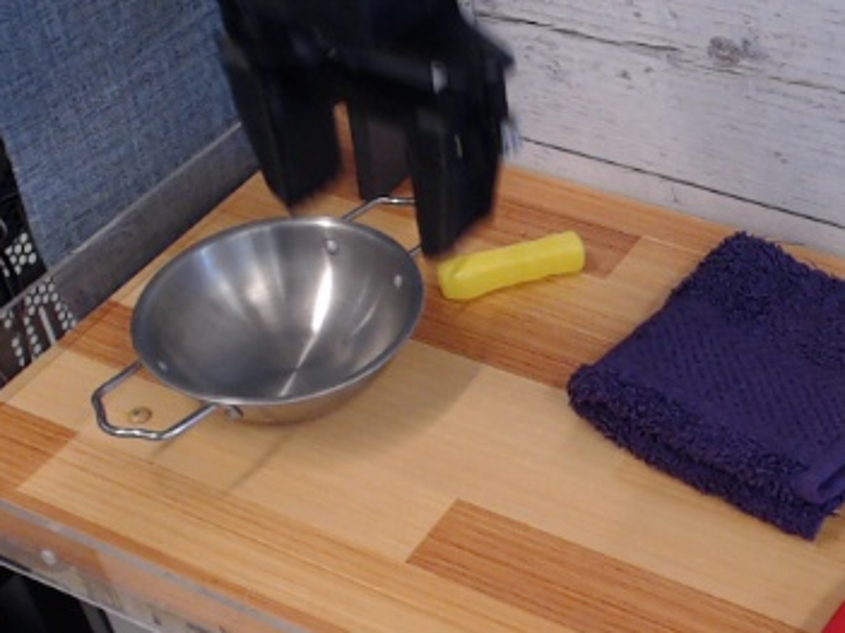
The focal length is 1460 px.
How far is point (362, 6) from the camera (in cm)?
38.8
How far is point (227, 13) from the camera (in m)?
0.43
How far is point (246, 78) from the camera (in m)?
0.42
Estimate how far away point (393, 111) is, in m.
0.41
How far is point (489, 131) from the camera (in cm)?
40.0
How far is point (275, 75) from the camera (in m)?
0.43
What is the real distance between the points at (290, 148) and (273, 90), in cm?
2.1
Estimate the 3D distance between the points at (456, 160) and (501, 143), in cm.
1.4
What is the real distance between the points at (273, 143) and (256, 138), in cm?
0.7
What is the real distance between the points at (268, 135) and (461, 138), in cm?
6.9
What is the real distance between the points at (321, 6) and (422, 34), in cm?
2.8
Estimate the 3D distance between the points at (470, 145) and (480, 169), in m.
0.03
